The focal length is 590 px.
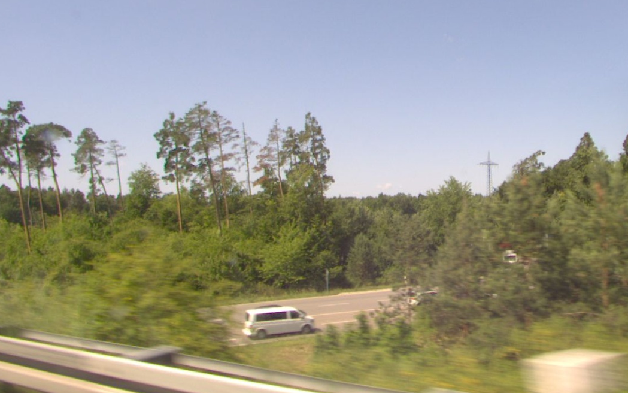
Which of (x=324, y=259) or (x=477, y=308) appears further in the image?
(x=324, y=259)

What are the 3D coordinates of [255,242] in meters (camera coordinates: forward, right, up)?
(78.73, -7.30, -5.89)

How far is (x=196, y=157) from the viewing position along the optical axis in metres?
81.3

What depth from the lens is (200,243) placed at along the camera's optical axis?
3007 inches

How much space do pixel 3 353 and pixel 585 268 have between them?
2129cm

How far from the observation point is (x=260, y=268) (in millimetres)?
72025

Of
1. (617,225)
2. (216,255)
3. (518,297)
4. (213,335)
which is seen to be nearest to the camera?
(213,335)

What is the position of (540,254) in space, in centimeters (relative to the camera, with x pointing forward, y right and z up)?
(2182, 879, -215)

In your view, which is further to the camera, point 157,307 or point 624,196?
point 624,196

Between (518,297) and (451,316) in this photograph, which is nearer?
(518,297)

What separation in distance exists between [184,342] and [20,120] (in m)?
77.7

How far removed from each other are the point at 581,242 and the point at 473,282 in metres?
7.55

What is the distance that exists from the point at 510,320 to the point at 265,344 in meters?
23.6

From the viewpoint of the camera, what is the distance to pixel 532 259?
2150 cm

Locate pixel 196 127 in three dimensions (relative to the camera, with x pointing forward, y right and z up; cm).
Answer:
(8370, -1548, 881)

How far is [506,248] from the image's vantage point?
2313 centimetres

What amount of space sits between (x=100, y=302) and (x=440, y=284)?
1892 centimetres

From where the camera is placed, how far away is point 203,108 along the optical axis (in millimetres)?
81009

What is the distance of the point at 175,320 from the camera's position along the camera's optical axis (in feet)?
31.7

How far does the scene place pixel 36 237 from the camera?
8131 cm

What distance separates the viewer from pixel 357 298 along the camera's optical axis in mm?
59030

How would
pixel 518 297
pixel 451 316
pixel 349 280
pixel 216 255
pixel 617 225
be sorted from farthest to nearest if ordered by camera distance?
pixel 349 280, pixel 216 255, pixel 451 316, pixel 617 225, pixel 518 297

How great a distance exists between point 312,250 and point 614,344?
5820cm
